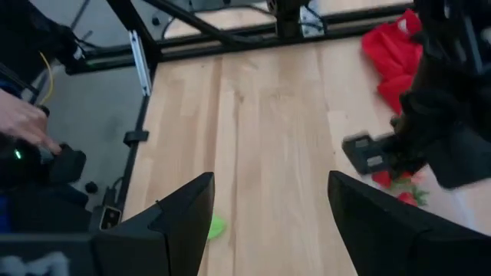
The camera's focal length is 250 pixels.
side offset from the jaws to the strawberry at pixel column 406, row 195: Right 24 cm.
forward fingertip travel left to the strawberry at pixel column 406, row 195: 24 cm.
